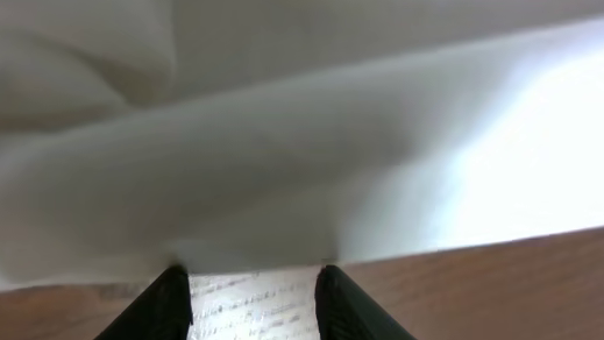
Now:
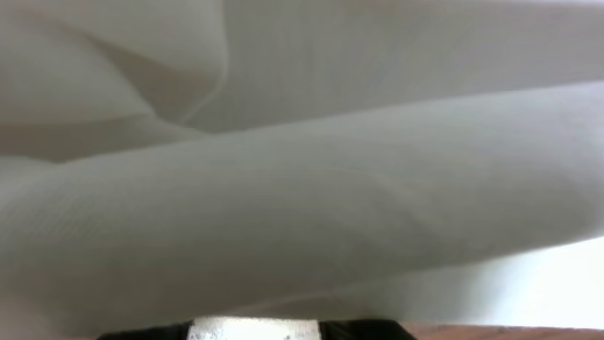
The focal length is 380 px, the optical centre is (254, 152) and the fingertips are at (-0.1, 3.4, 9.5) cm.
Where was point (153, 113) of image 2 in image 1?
[122, 100]
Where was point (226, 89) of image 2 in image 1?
[175, 79]
